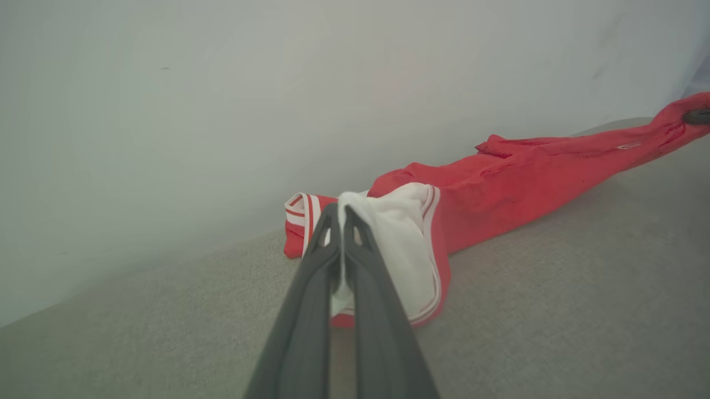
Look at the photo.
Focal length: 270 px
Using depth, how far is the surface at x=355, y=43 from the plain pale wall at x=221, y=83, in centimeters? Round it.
19 cm
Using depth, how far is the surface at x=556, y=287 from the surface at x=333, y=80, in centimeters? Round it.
36 cm
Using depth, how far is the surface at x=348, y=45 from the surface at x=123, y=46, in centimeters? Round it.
28 cm
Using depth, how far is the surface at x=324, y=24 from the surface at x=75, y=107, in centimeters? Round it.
34 cm
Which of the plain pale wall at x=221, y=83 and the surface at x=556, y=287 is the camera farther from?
The plain pale wall at x=221, y=83
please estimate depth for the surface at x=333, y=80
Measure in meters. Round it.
0.40 m
